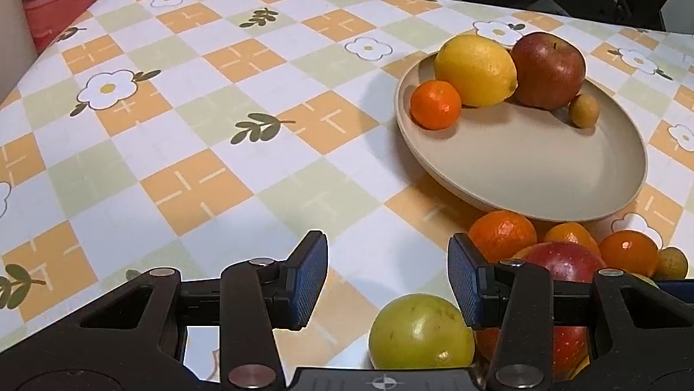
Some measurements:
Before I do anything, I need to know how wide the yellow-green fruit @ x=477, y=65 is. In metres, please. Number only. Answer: 0.061
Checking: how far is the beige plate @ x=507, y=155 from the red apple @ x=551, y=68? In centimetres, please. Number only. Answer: 7.9
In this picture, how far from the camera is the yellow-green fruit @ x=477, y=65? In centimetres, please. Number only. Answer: 32.6
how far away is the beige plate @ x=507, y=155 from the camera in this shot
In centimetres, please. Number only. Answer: 32.1
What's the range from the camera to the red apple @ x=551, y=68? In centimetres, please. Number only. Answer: 33.4
